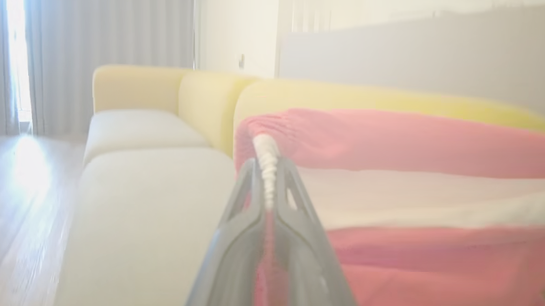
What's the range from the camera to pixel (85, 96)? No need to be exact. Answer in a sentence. From the look of it, pixel (85, 96) is 321 cm from the camera.
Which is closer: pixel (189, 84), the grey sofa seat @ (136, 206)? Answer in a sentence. Checking pixel (189, 84) against the grey sofa seat @ (136, 206), the one with less depth is the grey sofa seat @ (136, 206).
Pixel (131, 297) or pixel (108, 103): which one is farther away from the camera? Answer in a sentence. Of pixel (131, 297) and pixel (108, 103), the one farther from the camera is pixel (108, 103).
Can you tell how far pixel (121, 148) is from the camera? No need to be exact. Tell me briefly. The distance between the lens and pixel (121, 148) is 145 cm.
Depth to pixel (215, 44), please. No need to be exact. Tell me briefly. The distance from the camera to pixel (215, 44) is 282 cm.
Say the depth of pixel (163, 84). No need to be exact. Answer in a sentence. Seen from the camera, pixel (163, 84) lies at a depth of 261 cm.
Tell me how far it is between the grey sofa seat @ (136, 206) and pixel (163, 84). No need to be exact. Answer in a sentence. Measured point to point, the grey sofa seat @ (136, 206) and pixel (163, 84) are 197 cm apart.
